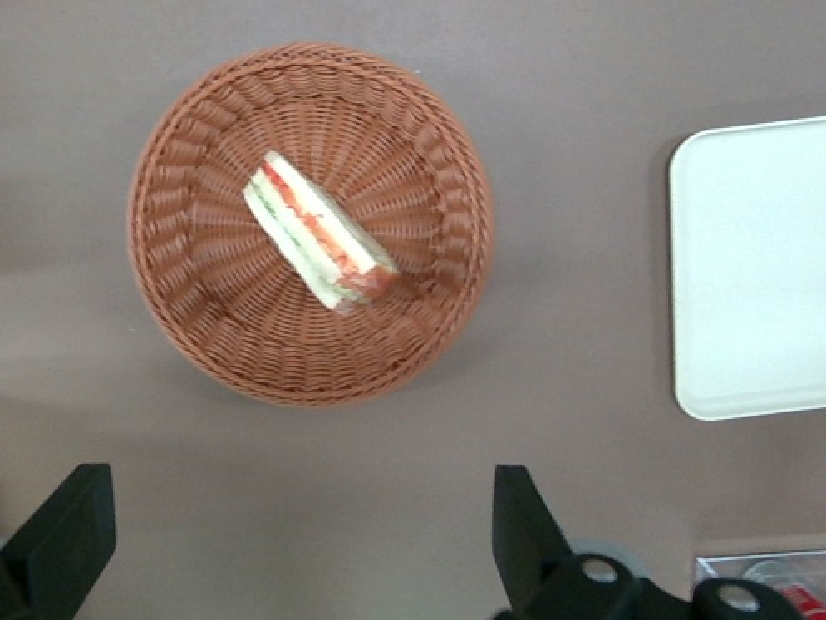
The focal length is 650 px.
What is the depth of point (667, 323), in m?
0.586
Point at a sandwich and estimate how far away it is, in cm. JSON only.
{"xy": [318, 235], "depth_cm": 47.4}
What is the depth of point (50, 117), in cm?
55.7
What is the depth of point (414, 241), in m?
0.561
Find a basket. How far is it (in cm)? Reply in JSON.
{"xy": [178, 278], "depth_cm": 55.4}
